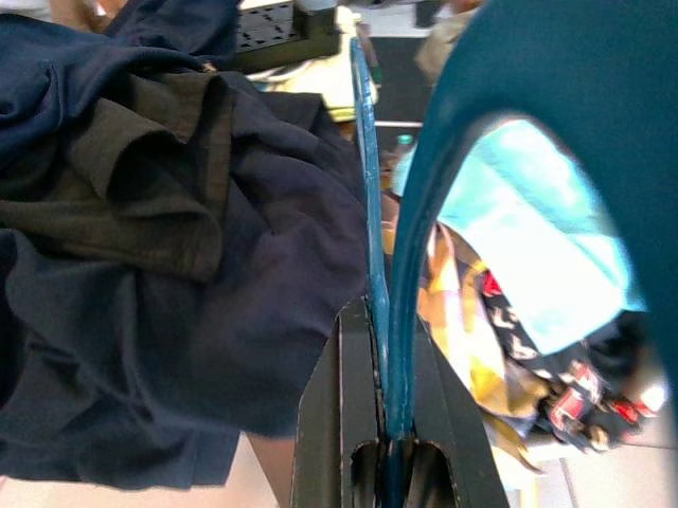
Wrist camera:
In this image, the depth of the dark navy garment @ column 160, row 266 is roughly 0.214 m.
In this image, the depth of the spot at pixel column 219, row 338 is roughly 0.213 m.
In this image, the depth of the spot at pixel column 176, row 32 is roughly 0.393 m.
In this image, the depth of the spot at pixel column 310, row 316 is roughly 0.232 m.
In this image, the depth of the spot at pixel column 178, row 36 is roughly 0.392 m.
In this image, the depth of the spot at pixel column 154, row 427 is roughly 0.193 m.
